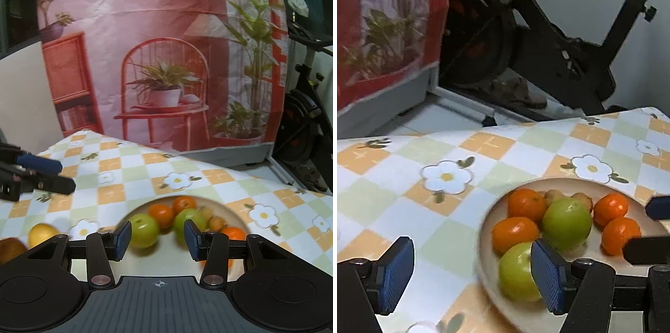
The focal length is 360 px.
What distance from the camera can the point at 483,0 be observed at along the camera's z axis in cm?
117.1

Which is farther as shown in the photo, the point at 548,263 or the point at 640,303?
the point at 548,263

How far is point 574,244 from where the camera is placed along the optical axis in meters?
0.305

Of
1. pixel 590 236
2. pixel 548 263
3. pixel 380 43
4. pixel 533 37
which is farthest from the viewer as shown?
pixel 533 37

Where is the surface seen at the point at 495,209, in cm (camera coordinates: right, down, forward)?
(-0.7, 3.9, 32.7)

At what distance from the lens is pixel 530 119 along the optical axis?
4.628ft

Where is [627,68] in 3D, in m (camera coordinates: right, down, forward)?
(0.508, -0.394, 1.357)

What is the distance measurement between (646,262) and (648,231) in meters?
0.167

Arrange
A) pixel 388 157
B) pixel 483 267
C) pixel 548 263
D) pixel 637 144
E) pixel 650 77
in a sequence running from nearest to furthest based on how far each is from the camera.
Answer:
pixel 548 263 < pixel 483 267 < pixel 388 157 < pixel 637 144 < pixel 650 77

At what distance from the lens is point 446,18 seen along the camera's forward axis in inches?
50.21

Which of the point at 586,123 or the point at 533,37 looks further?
the point at 533,37

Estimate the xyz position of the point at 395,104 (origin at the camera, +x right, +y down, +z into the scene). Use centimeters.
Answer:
(-37.3, -21.8, 119.3)

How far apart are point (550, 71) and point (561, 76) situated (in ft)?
0.145

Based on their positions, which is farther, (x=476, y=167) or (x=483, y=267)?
(x=476, y=167)

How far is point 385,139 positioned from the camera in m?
0.433

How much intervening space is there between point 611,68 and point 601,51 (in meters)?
0.325

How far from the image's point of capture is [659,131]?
54.3 centimetres

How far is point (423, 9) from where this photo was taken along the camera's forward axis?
1.065 m

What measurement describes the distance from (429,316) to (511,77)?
121.6 centimetres

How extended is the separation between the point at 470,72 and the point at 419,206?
3.624 feet

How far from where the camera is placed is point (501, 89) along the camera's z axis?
143.9cm

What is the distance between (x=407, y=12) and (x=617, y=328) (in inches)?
40.99

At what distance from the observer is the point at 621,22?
1018 millimetres
